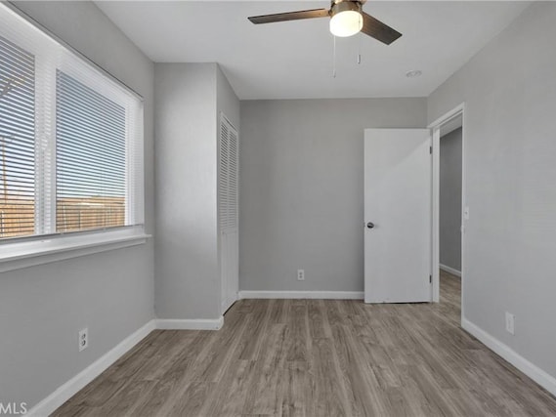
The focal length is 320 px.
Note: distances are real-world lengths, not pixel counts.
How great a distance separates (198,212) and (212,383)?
1431 millimetres

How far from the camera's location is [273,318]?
3.23m

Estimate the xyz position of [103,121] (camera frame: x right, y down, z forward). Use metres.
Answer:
(-1.22, -0.61, 2.26)

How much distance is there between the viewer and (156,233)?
296 cm

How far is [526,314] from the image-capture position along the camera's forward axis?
213 cm

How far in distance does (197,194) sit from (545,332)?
2.71 meters

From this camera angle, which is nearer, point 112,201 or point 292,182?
point 112,201

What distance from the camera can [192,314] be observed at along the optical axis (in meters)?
2.97

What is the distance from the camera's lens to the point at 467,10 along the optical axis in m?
2.14

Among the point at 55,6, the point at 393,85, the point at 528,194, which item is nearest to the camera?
the point at 55,6

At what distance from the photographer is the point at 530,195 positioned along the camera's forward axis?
6.87 ft

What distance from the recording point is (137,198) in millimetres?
2697

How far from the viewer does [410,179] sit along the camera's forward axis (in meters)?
3.72

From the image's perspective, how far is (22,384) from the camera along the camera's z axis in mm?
1578

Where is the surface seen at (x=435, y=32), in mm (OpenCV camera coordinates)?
(1182, -1321, 2407)

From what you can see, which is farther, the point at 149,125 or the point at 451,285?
the point at 451,285

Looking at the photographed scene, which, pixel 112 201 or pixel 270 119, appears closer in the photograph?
pixel 112 201

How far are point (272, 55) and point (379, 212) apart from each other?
6.80 feet

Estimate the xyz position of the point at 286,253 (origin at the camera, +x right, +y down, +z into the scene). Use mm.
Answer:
(110, 555, 3983)

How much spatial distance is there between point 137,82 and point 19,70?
1168mm

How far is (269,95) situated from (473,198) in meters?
2.44

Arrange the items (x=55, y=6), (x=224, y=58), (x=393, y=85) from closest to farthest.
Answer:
(x=55, y=6), (x=224, y=58), (x=393, y=85)

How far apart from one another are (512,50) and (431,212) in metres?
1.87
